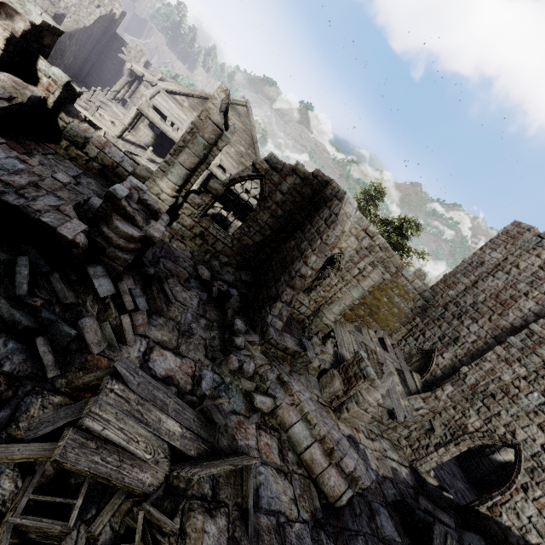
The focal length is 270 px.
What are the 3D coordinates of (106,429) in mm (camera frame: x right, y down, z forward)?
(-2234, 2119, 3676)

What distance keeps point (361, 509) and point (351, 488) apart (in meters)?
1.66

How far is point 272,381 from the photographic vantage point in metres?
8.15

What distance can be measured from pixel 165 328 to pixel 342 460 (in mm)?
5668

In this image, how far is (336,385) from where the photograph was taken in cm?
1034

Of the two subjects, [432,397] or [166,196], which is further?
[432,397]

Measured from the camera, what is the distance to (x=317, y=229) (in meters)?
10.5

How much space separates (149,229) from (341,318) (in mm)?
11957

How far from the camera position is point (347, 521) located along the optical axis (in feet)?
22.7

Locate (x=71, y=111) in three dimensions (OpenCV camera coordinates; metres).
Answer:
(-7.00, -5.58, 9.47)

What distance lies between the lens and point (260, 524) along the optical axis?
17.1 ft

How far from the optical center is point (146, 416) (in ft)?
14.2

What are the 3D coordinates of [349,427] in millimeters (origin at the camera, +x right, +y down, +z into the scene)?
(2976, 5969, 10523)

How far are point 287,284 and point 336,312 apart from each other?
5792 mm

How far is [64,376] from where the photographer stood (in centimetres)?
452

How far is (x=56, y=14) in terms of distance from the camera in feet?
57.2

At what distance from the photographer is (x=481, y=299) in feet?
47.1

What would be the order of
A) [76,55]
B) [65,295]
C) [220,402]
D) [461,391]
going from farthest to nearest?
[76,55] → [461,391] → [220,402] → [65,295]

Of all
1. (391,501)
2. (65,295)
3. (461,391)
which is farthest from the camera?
(461,391)

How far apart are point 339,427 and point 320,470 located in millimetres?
3386

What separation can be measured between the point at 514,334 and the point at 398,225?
38.0ft

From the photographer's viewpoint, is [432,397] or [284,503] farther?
[432,397]

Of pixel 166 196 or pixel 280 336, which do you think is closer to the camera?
pixel 280 336
